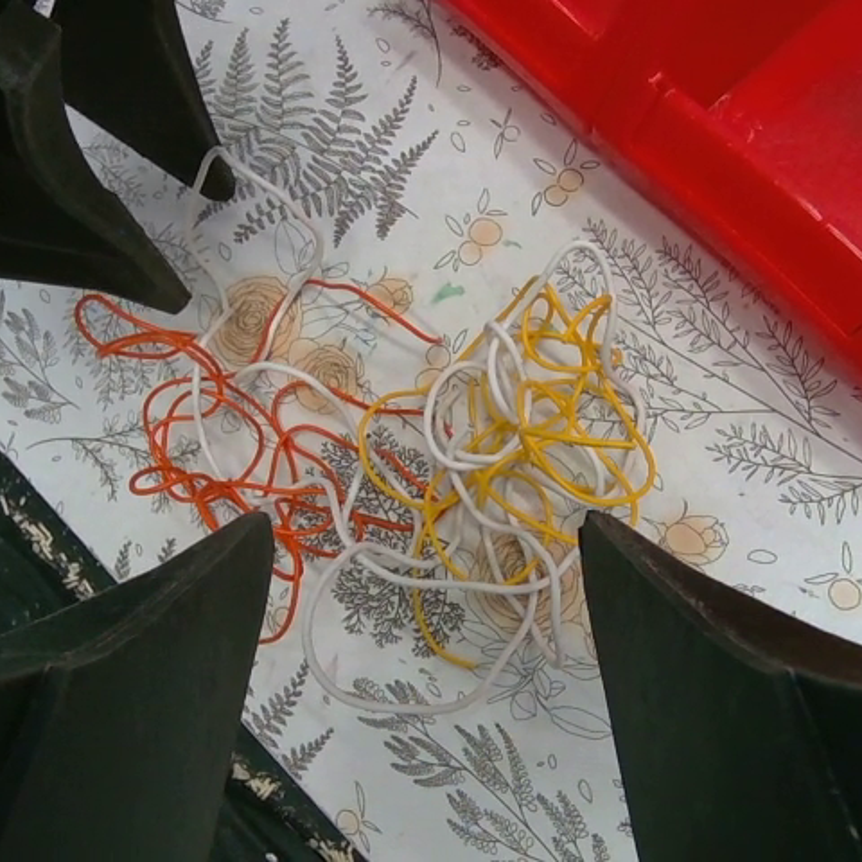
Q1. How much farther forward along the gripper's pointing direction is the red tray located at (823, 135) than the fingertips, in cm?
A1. 15.3 cm

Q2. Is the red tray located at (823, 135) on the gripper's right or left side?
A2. Right

